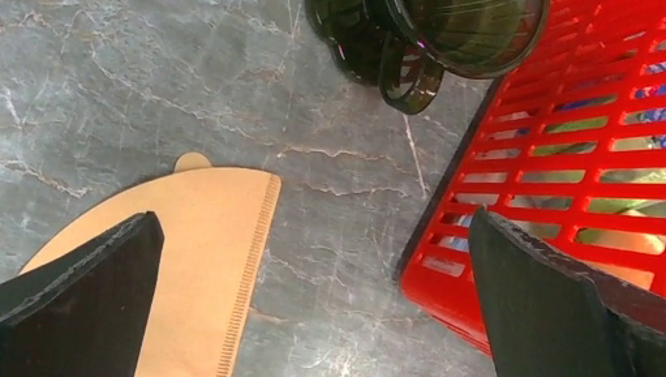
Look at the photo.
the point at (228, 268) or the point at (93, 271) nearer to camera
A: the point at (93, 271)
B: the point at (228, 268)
A
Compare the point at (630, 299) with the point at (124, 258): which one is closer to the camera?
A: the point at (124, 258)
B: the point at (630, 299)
B
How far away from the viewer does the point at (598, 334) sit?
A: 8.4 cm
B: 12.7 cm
A
